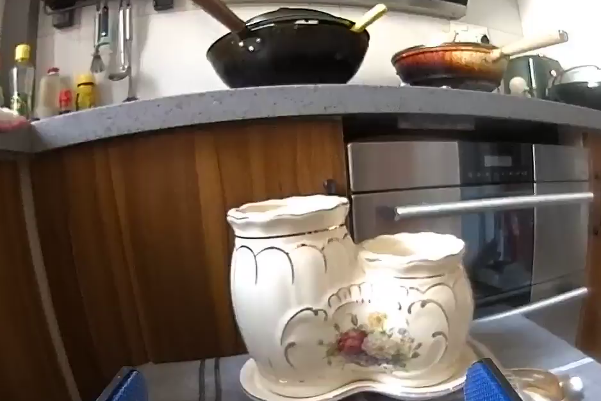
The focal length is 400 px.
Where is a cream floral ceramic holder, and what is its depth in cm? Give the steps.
Location: (334, 319)
Endpoints: (234, 309), (470, 288)
Span in the image = sqrt((470 - 234)^2 + (309 - 288)^2) = 237 px
Actual span ≈ 16.3 cm
Depth = focal length * actual span / span in the image = 400 * 16.3 / 237 = 27.5 cm
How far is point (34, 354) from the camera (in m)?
0.419
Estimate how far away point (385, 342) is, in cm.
25.5
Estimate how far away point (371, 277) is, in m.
0.257
